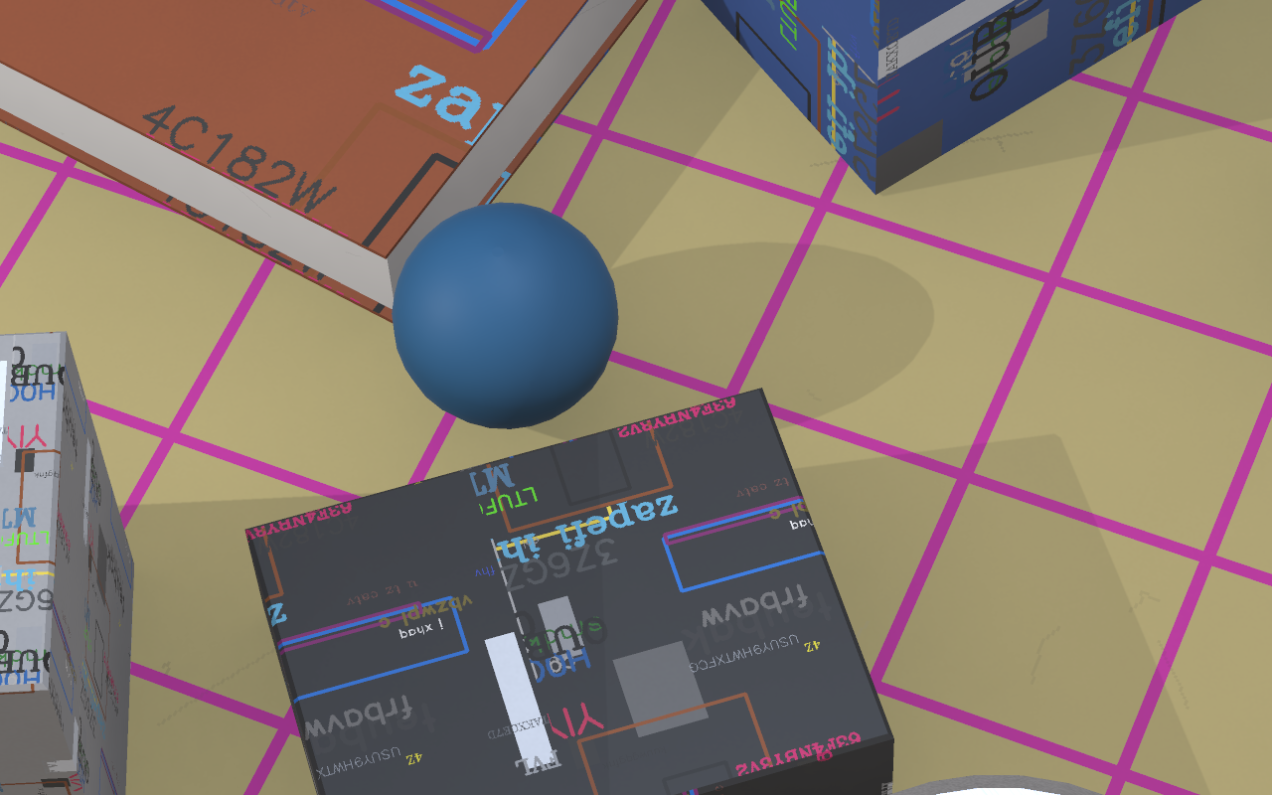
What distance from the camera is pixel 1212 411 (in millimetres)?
708

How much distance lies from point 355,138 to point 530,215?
0.147 ft

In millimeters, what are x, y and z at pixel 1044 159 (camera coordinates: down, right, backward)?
(-44, 76, -739)

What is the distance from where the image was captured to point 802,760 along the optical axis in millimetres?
642

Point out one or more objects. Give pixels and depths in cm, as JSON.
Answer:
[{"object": "ball", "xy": [505, 315], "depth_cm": 68.1}]

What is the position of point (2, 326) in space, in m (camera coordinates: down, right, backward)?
(-0.013, -0.116, -0.728)

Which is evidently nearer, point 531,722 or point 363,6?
point 531,722

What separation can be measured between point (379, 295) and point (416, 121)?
0.106 ft

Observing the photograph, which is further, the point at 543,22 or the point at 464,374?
the point at 543,22

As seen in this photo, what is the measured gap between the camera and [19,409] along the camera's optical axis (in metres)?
0.627

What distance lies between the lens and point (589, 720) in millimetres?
647

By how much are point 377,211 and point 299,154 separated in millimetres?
19

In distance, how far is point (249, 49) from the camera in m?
0.731

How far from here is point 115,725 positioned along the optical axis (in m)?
0.667

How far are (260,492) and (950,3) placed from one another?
0.491 feet

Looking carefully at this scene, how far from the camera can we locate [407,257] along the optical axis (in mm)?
699

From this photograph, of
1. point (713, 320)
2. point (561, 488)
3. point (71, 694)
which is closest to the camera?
point (71, 694)

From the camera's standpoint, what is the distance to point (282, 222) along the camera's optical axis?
72.3cm
